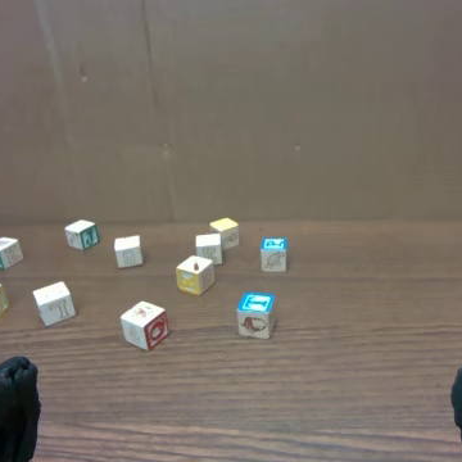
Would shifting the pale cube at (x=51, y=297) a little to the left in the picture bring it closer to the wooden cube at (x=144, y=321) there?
no
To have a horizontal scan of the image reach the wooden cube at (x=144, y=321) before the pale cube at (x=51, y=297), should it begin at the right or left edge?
right
